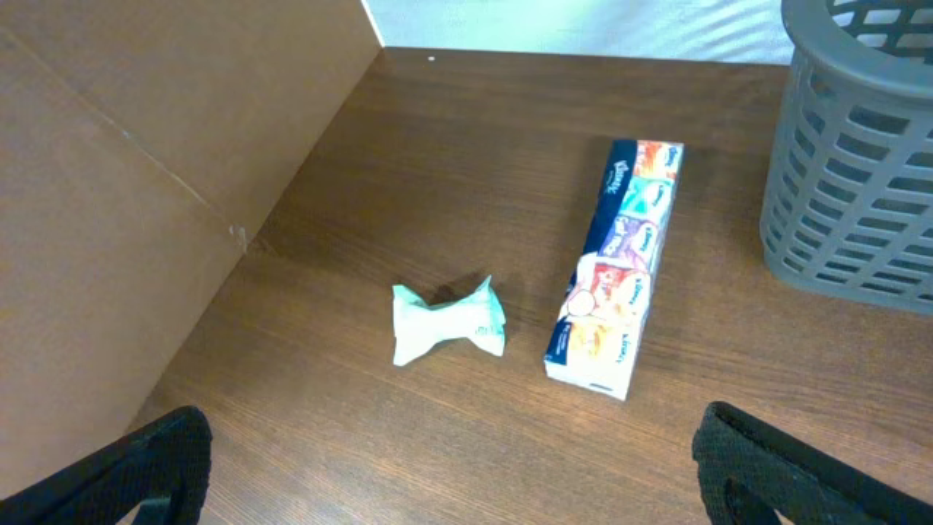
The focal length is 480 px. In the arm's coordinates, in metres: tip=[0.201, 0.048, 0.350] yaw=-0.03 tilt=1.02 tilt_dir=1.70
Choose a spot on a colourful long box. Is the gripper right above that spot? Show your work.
Colourful long box: at (591, 355)
Where the gripper would land: (573, 520)
Gap right in the picture ≈ 0.031 m
Gap up in the picture ≈ 0.123 m
Picture right, in the arm's axes = (cos(yaw), sin(yaw)) = (cos(-0.03), sin(-0.03)) = (1.000, -0.030)
Picture up, in the arm's axes = (-sin(yaw), cos(yaw)) = (0.030, 1.000)
Move = gap right × picture right + gap up × picture up = 0.031 × (1.000, -0.030) + 0.123 × (0.030, 1.000) = (0.035, 0.122) m
Target = tip + move = (0.201, 0.048) + (0.035, 0.122) = (0.236, 0.170) m
Length of the move = √(0.035² + 0.122²) = 0.127 m
Lined up (within 0.02 m)? 0.127 ≥ 0.02, so no
